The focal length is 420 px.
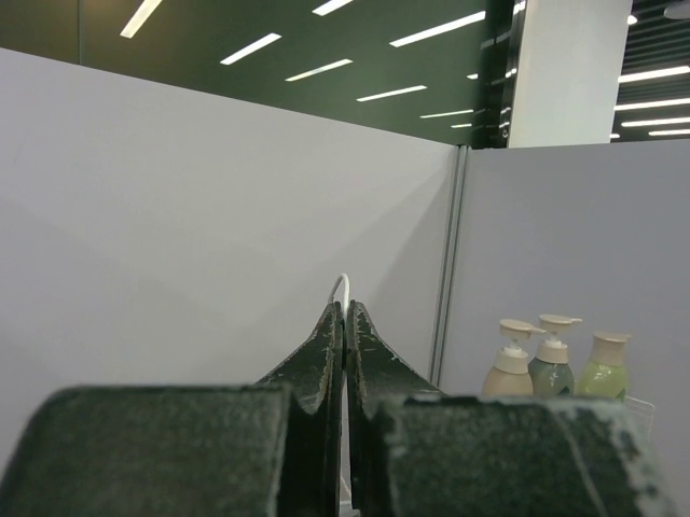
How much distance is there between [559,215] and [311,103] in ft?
3.880

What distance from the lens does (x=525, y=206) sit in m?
0.933

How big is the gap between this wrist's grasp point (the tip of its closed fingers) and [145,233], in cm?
62.4

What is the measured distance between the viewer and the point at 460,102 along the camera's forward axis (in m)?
2.188

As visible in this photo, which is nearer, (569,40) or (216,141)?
(216,141)

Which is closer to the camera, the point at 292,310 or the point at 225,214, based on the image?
the point at 225,214

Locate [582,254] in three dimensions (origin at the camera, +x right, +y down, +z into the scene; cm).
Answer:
(45.9, -1.0, 83.4)

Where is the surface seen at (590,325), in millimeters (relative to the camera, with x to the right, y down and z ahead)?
(469, 130, 824)

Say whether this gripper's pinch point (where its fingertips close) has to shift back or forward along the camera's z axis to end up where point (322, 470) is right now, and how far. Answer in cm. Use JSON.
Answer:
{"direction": "back", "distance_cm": 9.3}

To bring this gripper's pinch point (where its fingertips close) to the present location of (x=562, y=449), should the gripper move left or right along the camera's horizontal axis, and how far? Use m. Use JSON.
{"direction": "right", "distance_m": 0.018}

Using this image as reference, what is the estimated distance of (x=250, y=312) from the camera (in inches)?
31.85

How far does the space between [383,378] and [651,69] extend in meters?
3.048

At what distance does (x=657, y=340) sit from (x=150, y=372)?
882 millimetres

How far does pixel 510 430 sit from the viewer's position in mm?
32

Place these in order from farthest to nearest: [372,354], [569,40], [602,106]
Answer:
[602,106], [569,40], [372,354]

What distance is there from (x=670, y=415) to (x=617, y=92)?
2.348 metres

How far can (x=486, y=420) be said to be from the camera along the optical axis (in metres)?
0.032

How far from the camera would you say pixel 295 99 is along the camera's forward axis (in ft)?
5.556

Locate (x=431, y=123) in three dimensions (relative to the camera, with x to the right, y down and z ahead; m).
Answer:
(0.400, -0.682, 2.109)

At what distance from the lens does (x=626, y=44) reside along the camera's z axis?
245.4 centimetres

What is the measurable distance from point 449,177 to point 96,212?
30.20 inches

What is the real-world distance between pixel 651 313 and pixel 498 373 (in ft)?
1.199

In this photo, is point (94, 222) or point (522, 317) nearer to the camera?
point (94, 222)

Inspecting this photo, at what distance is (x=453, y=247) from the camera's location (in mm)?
1093

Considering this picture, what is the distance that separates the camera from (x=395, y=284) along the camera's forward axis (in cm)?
101.7

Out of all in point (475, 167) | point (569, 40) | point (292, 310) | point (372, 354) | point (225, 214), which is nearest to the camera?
point (372, 354)

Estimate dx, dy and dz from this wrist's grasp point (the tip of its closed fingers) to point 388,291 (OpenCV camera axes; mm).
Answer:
(90, 56, 860)
